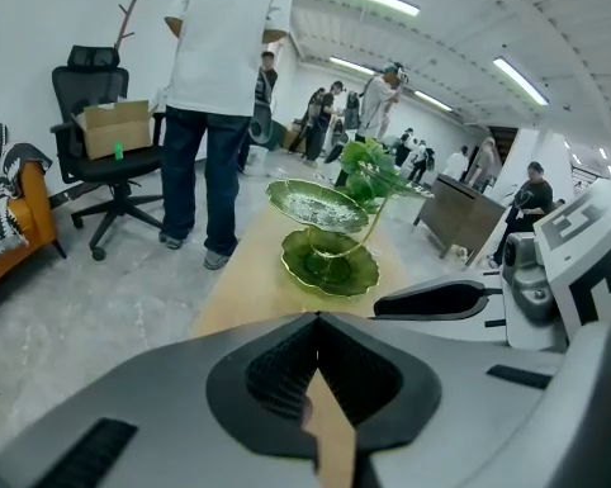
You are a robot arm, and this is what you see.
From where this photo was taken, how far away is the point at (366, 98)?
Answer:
143.9 centimetres.
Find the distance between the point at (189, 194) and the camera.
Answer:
85.6 centimetres.
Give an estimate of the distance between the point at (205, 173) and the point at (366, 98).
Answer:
163.4 centimetres.
